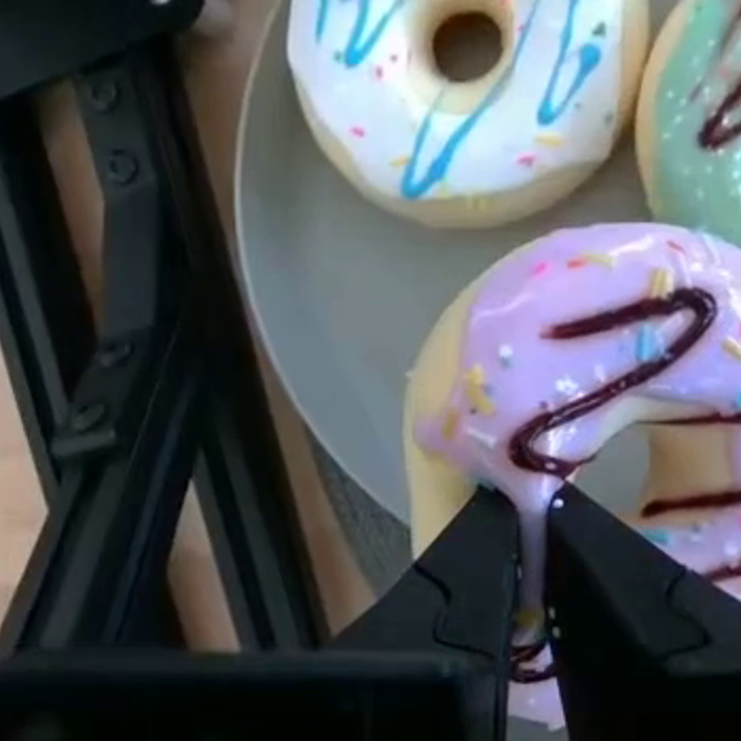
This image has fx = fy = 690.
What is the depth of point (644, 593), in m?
0.067
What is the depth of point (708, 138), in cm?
13.7
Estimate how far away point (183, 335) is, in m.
0.178
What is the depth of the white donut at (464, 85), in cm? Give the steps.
True size ~ 7.1 cm
Opposite edges: (303, 114), (615, 114)
Size in the image = 615 - 303 = 312 px
Distance from the camera = focal length * true size / size in the image = 690 * 7.1 / 312 = 15.7 cm
